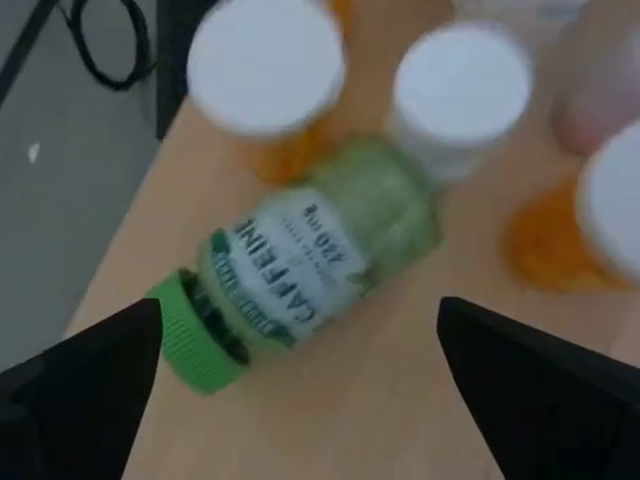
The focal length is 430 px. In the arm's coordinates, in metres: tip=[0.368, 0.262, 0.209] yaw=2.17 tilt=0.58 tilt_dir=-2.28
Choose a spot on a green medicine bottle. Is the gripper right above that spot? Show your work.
Green medicine bottle: at (302, 267)
Where the gripper would land: (305, 320)
Error right in the picture ≈ 0.000 m
Error up in the picture ≈ 0.014 m
Picture right, in the arm's axes = (cos(yaw), sin(yaw)) = (cos(2.17), sin(2.17)) = (-0.564, 0.826)
Picture up, in the arm's axes = (-sin(yaw), cos(yaw)) = (-0.826, -0.564)
Move = error right × picture right + error up × picture up = 0.000 × (-0.564, 0.826) + 0.014 × (-0.826, -0.564) = (-0.012, -0.008) m
Target = tip + move = (0.368, 0.262) + (-0.012, -0.008) = (0.356, 0.254) m
Distance to move = √((-0.012)² + (-0.008)²) = 0.014 m
Lined up (within 0.02 m)? 0.014 < 0.02, so yes
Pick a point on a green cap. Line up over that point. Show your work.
Green cap: at (192, 339)
Where the gripper would land: (305, 320)
Error right in the picture ≈ -0.033 m
Error up in the picture ≈ -0.005 m
Picture right, in the arm's axes = (cos(yaw), sin(yaw)) = (cos(2.17), sin(2.17)) = (-0.564, 0.826)
Picture up, in the arm's axes = (-sin(yaw), cos(yaw)) = (-0.826, -0.564)
Move = error right × picture right + error up × picture up = -0.033 × (-0.564, 0.826) + (-0.005) × (-0.826, -0.564) = (0.023, -0.024) m
Target = tip + move = (0.368, 0.262) + (0.023, -0.024) = (0.391, 0.238) m
Distance to move = √(0.023² + (-0.024)²) = 0.033 m
Lined up to begin with (within 0.02 m)? 0.033 ≥ 0.02, so no
